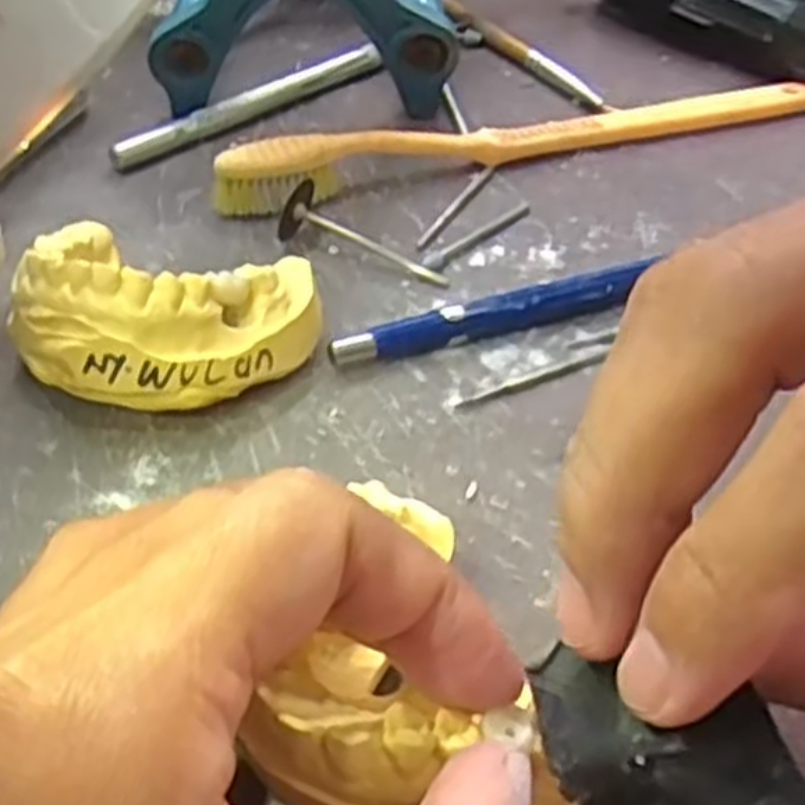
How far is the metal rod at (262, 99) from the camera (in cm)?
32.9
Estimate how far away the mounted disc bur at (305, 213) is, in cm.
27.4
